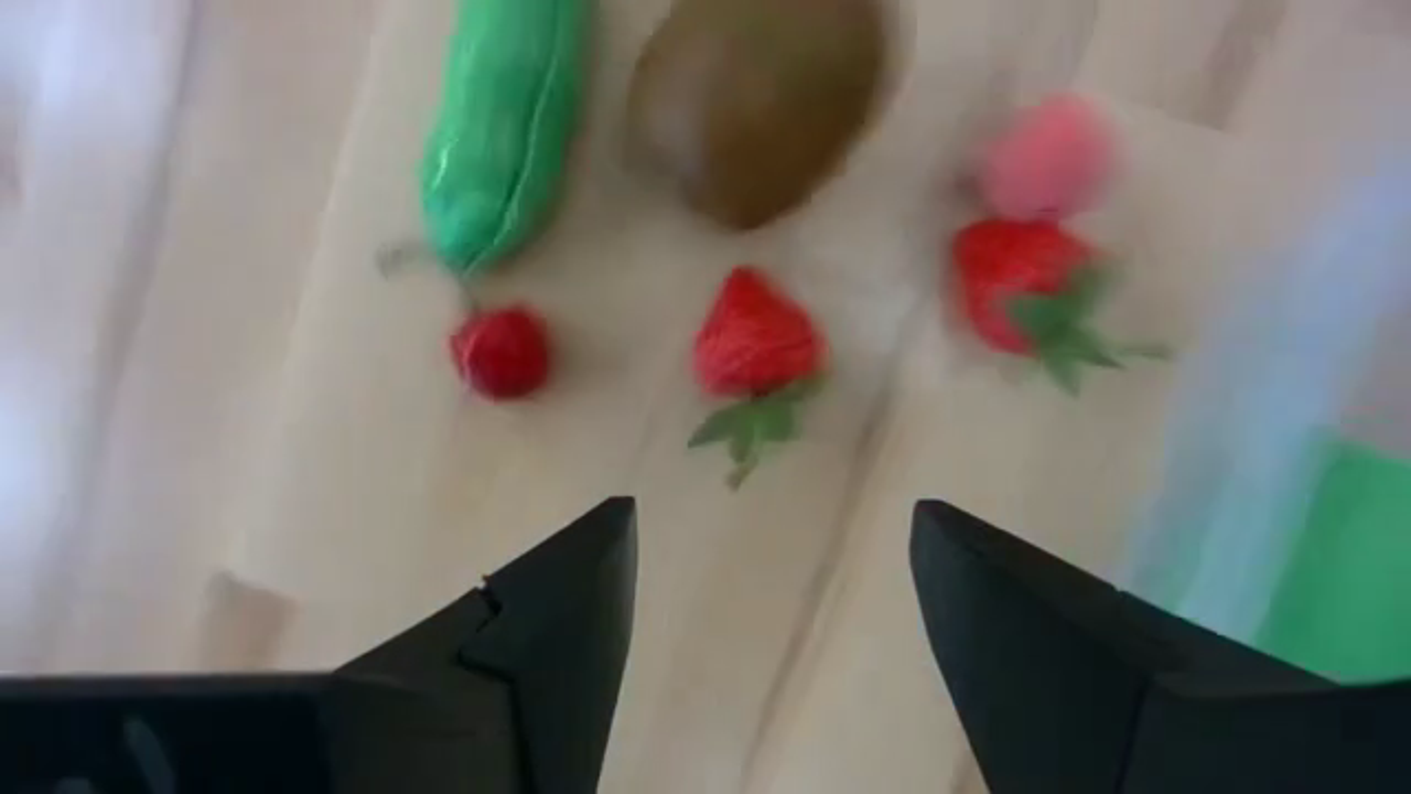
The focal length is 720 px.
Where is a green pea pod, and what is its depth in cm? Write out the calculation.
Position in the image: (516, 65)
Edge pixels: (439, 117), (568, 148)
Span in the image = √((568 − 439)² + (148 − 117)²) = 133 px
Physical span ≈ 3.1 cm
Depth = focal length × physical span / span in the image = 720 × 3.1 / 133 = 16.8 cm
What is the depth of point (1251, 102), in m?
0.182
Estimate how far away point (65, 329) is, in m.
0.200
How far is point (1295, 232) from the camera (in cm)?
18.4
